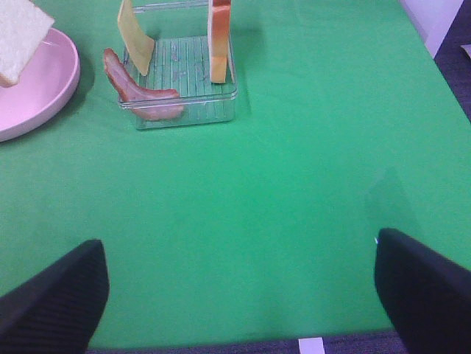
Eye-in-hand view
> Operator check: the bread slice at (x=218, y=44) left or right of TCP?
left
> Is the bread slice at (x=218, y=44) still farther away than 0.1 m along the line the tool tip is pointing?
Yes
